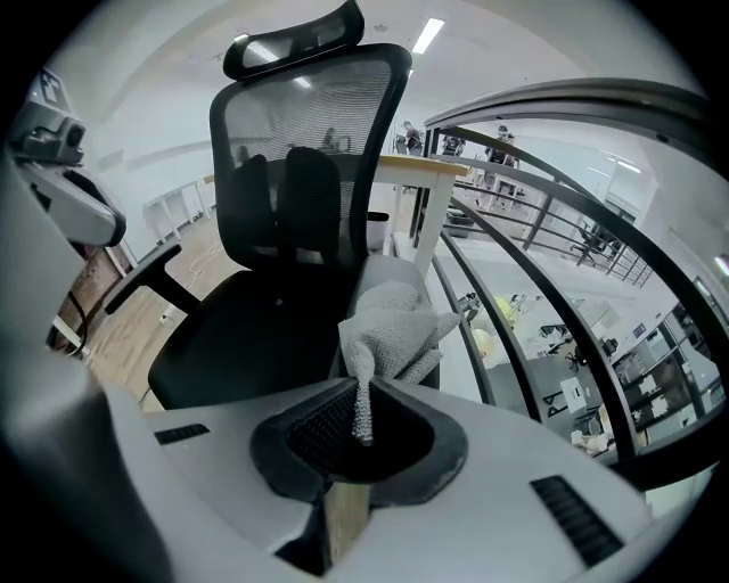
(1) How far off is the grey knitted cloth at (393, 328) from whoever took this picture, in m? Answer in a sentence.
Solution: The camera is separated from the grey knitted cloth at (393, 328) by 0.124 m.
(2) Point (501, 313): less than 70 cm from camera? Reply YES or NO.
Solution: YES.
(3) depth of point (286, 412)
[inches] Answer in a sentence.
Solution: Relative to the camera, point (286, 412) sits at a depth of 2.3 in.
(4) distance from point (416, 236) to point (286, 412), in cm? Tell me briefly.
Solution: Straight-line distance, point (416, 236) to point (286, 412): 142.8 cm.
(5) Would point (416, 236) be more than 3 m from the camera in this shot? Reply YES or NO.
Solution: NO.
